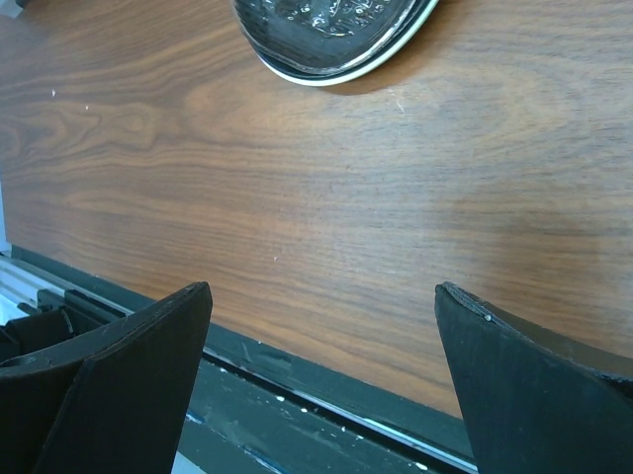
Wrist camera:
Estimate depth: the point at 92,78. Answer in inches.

16.3

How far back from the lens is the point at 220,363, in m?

0.343

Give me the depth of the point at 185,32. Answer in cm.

31.8

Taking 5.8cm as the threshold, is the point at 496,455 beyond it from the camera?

Yes

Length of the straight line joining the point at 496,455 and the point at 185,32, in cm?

35.4

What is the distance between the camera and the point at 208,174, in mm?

322

